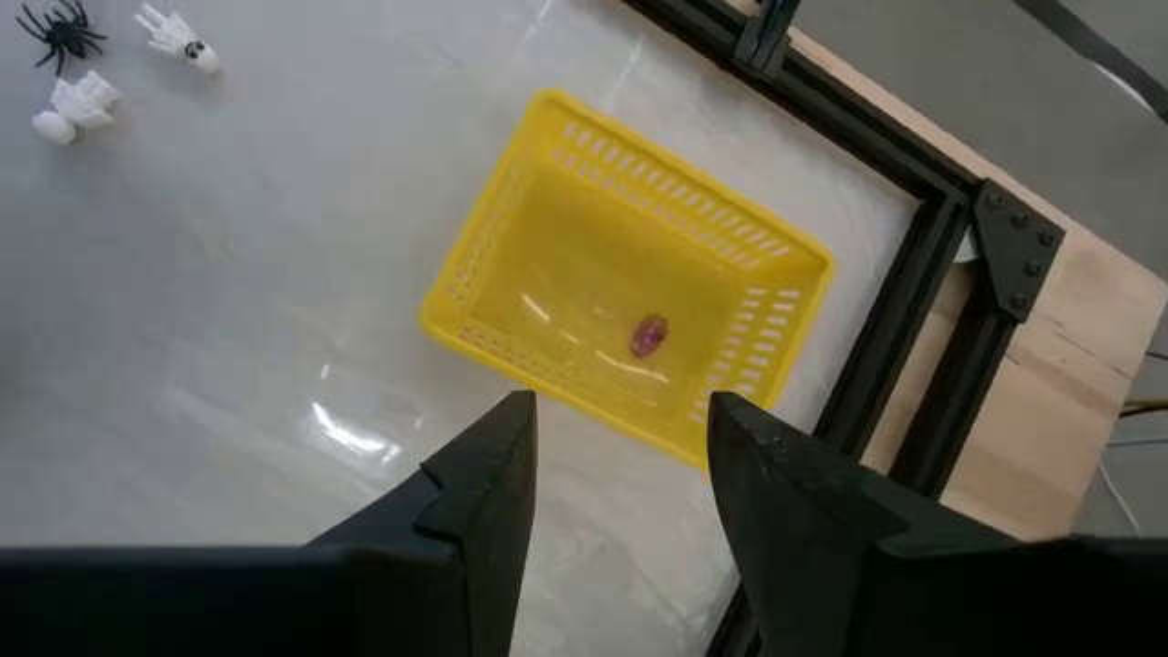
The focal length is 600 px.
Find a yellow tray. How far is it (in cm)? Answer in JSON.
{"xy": [621, 320], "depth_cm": 30.4}
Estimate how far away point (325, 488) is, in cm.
27.9
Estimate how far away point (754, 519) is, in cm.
8.7
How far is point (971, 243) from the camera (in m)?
0.331
